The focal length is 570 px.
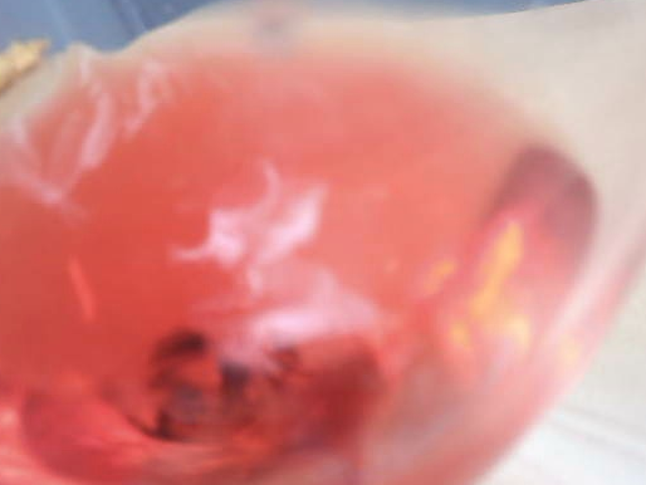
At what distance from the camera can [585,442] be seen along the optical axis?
8.11 inches

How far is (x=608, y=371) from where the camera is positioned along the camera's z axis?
224 millimetres

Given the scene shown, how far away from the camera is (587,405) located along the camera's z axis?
216 mm

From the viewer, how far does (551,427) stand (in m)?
0.213

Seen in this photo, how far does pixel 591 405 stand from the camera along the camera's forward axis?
216 millimetres

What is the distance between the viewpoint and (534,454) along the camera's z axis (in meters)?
0.208
